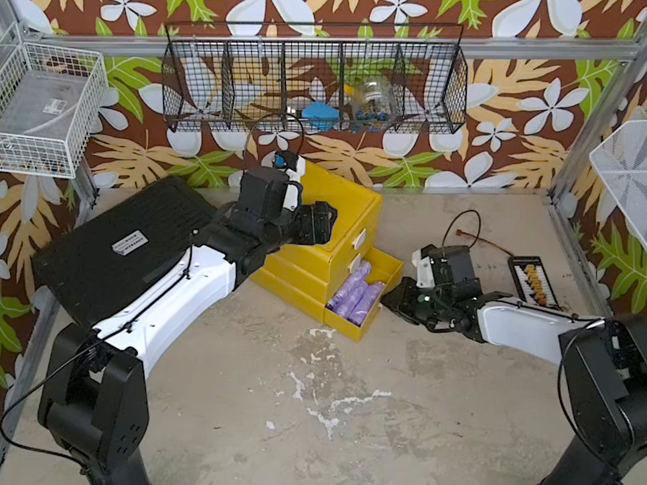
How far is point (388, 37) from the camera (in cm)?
95.8
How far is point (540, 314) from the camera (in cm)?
61.4
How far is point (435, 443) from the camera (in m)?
0.856
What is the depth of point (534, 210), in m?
1.230
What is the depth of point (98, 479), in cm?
53.7
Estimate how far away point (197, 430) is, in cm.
87.3
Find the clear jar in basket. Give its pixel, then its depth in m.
(375, 104), 0.997 m
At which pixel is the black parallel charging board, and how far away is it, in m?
(536, 289), 1.039 m
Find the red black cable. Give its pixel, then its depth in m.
(459, 232), 1.149 m
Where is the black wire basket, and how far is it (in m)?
(286, 77), 0.991 m
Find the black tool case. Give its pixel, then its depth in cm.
(102, 257), 100.7 cm
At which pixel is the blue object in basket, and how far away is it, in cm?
(322, 116), 95.7 cm
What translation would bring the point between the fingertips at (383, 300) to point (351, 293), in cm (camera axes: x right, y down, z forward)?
-6.3, -1.2, 0.9
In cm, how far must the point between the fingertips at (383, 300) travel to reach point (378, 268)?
8.6
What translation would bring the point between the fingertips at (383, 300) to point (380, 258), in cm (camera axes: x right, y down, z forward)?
0.5, -8.1, 6.0
